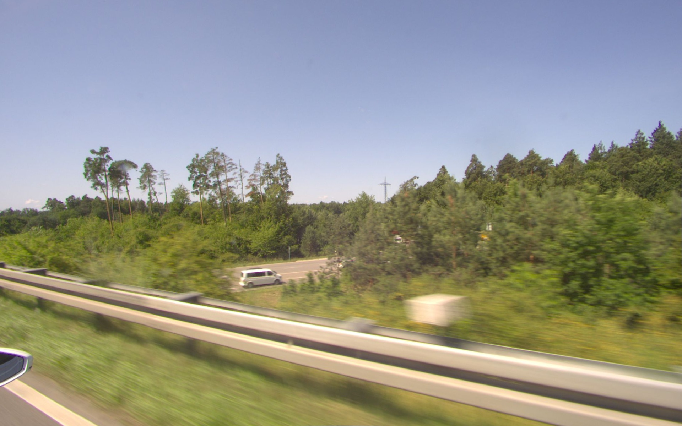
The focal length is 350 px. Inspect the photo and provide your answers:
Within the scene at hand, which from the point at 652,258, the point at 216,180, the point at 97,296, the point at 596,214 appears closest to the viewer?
the point at 97,296

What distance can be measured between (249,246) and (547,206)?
58569 mm

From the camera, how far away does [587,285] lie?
17465 millimetres

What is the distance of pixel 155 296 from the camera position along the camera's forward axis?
9492mm

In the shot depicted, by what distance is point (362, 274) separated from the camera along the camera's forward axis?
1027 inches

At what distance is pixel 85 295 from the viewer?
4.17 metres

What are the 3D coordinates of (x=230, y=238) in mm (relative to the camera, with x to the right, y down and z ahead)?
(-23024, 3756, 72565)

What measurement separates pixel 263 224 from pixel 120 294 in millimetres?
69515

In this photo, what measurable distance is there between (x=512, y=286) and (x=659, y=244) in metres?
20.5

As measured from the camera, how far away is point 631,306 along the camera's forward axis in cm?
1567

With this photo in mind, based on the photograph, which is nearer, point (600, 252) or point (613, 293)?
point (613, 293)

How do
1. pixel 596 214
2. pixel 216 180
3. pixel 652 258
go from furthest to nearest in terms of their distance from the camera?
pixel 216 180
pixel 652 258
pixel 596 214

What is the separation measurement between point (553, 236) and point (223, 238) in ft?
196

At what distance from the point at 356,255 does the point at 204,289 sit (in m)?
19.0

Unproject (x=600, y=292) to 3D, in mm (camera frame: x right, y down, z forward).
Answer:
(12402, 3356, 16697)

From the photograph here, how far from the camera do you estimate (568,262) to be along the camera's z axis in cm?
1801

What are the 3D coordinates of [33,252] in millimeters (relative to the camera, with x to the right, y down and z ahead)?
(-12232, 1249, 13842)

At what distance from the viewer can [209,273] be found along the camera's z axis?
32.8ft

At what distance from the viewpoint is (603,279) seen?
1710 centimetres

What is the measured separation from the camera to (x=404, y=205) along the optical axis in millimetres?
22817

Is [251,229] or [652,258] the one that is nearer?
[652,258]

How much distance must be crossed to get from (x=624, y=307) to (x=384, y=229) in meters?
13.5
